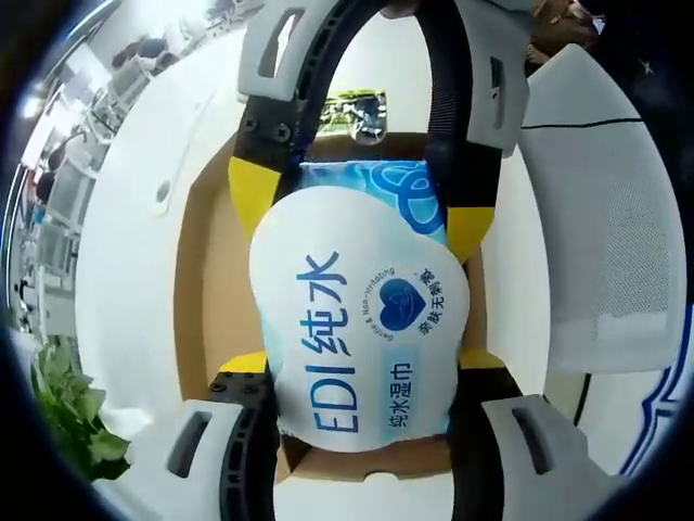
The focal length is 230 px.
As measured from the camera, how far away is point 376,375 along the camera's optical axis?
0.072 meters

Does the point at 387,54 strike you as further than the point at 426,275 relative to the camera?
Yes

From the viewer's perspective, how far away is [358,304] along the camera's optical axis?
73 mm

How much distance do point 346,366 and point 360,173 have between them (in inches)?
2.82

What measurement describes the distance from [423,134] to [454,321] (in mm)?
158

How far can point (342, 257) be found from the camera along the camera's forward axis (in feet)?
0.240

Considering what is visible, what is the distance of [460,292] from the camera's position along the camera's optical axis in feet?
0.241

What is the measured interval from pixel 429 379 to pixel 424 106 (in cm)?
34.6

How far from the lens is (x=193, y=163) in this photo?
296 millimetres

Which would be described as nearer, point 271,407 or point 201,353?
point 271,407

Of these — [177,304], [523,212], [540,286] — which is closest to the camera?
[177,304]

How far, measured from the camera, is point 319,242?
0.074 meters

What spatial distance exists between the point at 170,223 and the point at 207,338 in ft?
0.652

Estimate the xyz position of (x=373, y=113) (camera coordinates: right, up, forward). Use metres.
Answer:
(0.024, 0.195, 0.282)

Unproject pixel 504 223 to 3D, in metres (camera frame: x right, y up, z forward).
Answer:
(0.183, 0.036, 0.241)

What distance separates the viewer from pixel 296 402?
0.243 ft

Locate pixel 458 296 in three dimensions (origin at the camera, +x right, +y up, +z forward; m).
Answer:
(0.035, -0.016, 0.073)

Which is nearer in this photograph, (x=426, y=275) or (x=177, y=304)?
(x=426, y=275)

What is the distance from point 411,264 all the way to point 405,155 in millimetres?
153

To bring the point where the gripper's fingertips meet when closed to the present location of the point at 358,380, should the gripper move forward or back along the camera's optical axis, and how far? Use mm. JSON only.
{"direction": "back", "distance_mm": 52}

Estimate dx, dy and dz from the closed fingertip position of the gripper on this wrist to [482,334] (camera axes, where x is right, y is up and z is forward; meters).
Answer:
(0.094, -0.010, 0.018)

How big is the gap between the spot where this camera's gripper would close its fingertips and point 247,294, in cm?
15.0

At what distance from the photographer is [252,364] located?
3.29 inches

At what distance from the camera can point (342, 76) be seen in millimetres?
310

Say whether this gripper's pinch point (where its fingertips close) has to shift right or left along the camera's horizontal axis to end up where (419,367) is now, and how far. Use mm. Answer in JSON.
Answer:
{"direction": "right", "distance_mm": 25}

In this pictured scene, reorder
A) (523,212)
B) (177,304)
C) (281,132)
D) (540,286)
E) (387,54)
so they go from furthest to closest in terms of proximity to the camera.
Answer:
(387,54)
(523,212)
(540,286)
(177,304)
(281,132)
